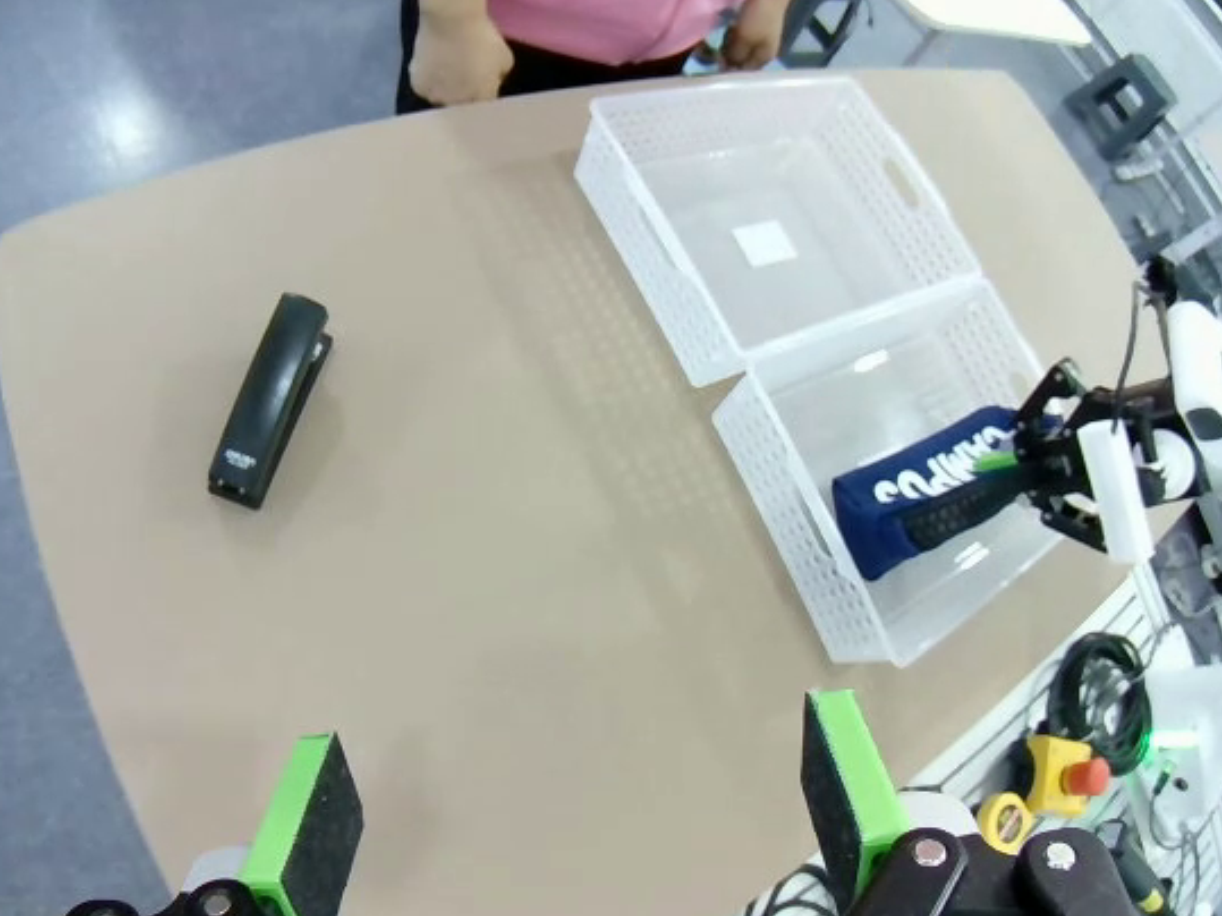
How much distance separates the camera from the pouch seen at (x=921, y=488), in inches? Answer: 19.6 inches or so.
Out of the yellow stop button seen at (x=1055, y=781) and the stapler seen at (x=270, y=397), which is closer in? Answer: The stapler sits closer.
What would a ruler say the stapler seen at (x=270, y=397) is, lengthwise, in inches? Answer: close to 4.7 inches
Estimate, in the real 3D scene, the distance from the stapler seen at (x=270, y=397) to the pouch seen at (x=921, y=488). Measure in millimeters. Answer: Straight line: 409 millimeters.
